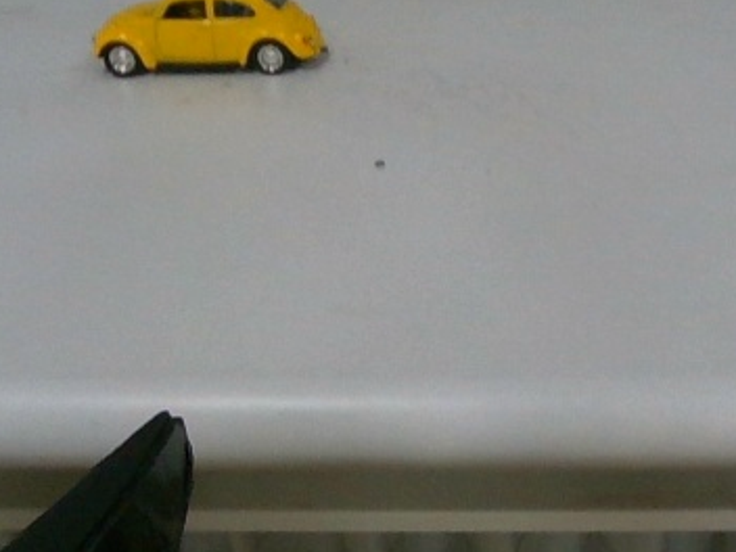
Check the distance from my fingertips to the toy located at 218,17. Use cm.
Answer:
40.1 centimeters
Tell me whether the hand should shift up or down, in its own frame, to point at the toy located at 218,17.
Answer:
down
